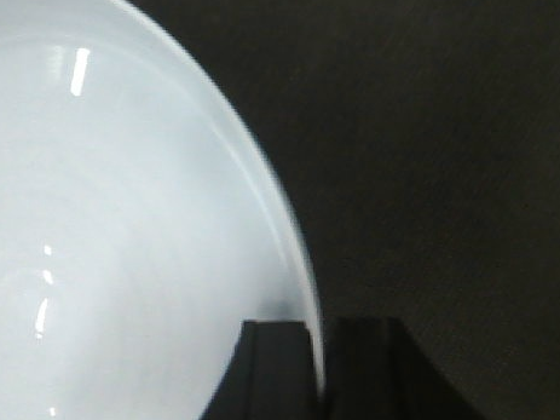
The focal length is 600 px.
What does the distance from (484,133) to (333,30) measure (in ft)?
0.244

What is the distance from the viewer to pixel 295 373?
0.094m

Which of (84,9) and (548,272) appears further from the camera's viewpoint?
(548,272)

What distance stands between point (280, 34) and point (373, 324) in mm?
172

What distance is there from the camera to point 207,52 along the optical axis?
252 mm

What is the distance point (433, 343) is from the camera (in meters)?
0.230

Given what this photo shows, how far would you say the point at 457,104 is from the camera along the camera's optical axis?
234mm

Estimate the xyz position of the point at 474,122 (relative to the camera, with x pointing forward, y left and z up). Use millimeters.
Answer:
(233, -77, 35)

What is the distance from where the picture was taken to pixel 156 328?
0.471ft

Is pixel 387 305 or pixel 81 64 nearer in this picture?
pixel 81 64

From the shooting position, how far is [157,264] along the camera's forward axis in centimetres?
14.4

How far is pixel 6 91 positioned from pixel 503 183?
0.173 m

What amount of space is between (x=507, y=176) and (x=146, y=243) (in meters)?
0.148

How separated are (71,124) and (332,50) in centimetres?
12.8

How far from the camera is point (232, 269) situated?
13.6 centimetres

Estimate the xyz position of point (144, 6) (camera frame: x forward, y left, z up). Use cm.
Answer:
(25.8, 5.7, 8.7)

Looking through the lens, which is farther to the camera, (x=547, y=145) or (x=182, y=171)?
(x=547, y=145)

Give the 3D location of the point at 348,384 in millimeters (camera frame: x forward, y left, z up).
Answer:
(92, -11, -27)

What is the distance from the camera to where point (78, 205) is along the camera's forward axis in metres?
0.150

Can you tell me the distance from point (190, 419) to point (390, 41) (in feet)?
0.548

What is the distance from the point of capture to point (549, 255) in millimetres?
224
